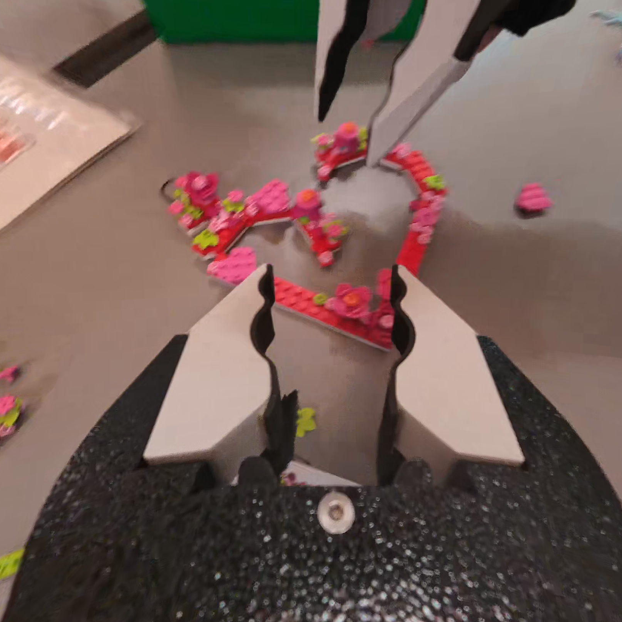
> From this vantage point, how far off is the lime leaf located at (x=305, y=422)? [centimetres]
around 17.7 cm
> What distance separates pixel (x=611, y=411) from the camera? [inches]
around 7.0 in
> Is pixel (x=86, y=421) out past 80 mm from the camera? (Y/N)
Y
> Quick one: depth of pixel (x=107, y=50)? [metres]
around 0.306 m
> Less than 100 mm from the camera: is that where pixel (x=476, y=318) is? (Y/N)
N
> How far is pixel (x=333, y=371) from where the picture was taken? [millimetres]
around 189 mm
